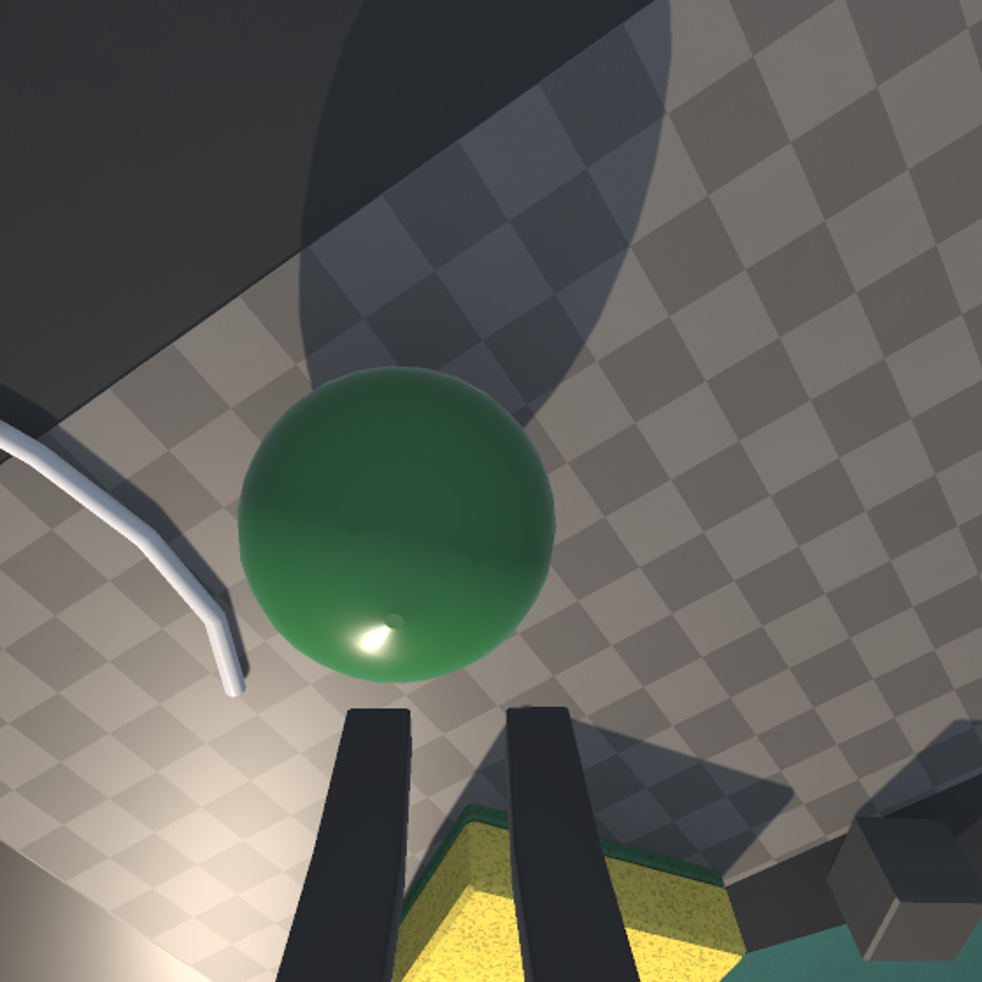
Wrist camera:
<question>Estimate the distance from the fingertips to the sponge at (x=481, y=925).</question>
<answer>approx. 6.1 inches</answer>
<question>How far the fingers are from the cube at (x=905, y=889)?</question>
<answer>approx. 8.2 inches</answer>
<question>left or right to line up w/ the ball?</question>
<answer>left</answer>
<question>State the lateral offset of point (x=146, y=588) with respect to the gripper tips.</question>
<answer>3.3 inches left</answer>
<question>Should you shift left or right to be lined up with point (x=537, y=644)?</question>
<answer>right</answer>
<question>How far do I shift left or right to line up with point (x=265, y=579)?</question>
<answer>1.4 inches left</answer>
